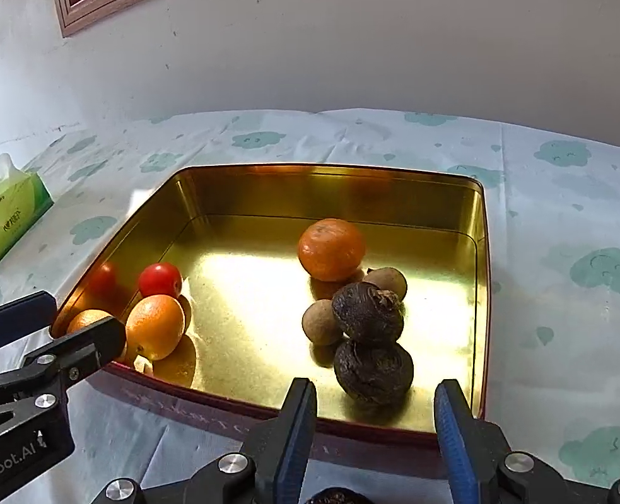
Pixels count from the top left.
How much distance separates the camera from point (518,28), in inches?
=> 16.0 inches
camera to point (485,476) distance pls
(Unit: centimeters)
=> 6.4 centimeters
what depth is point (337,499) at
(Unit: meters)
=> 0.132 meters
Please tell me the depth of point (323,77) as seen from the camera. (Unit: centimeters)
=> 57.8 centimeters
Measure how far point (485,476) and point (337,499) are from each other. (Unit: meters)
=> 0.091 meters
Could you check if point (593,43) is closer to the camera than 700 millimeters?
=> yes
